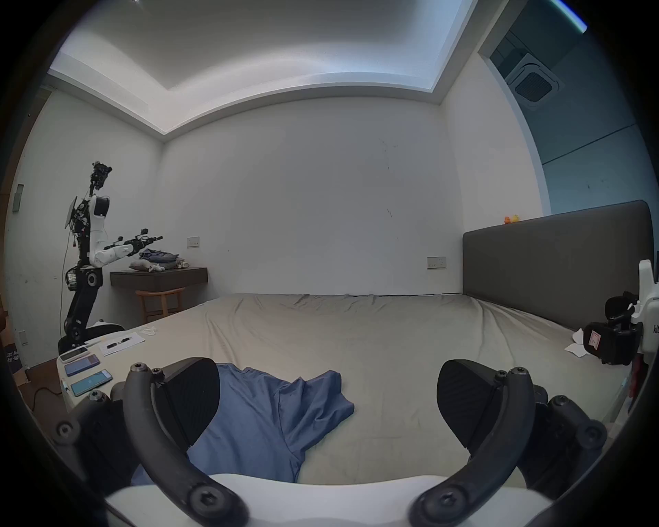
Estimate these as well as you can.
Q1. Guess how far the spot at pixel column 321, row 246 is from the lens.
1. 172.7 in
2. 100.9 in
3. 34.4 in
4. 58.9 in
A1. 4

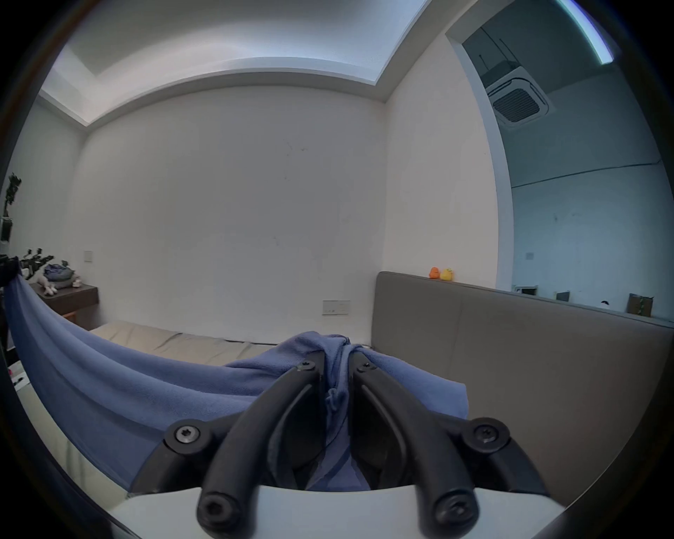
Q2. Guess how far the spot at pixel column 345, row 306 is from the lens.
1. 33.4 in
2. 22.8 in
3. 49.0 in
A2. 3

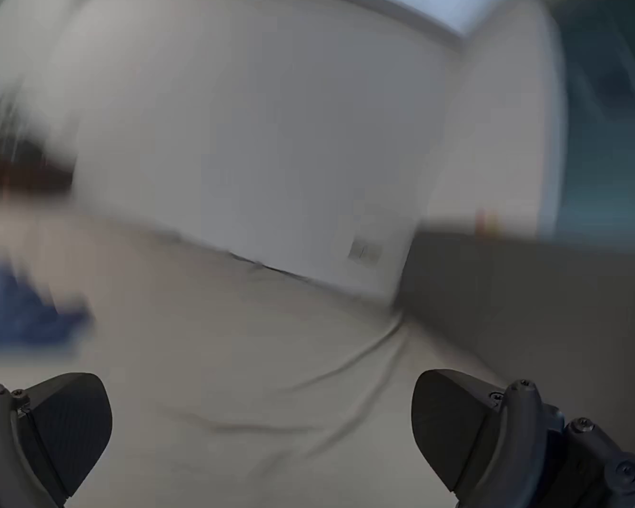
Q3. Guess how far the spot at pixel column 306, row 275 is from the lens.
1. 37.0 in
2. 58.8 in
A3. 2

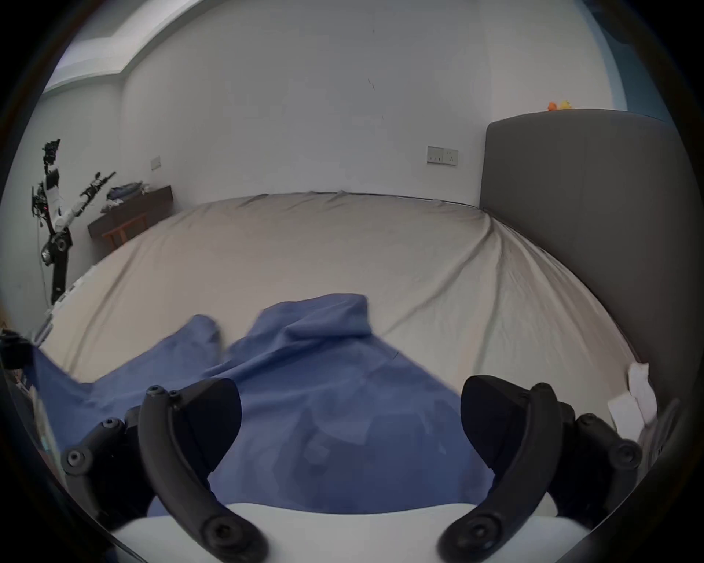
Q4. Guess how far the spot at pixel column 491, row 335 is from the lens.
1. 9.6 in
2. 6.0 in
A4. 1

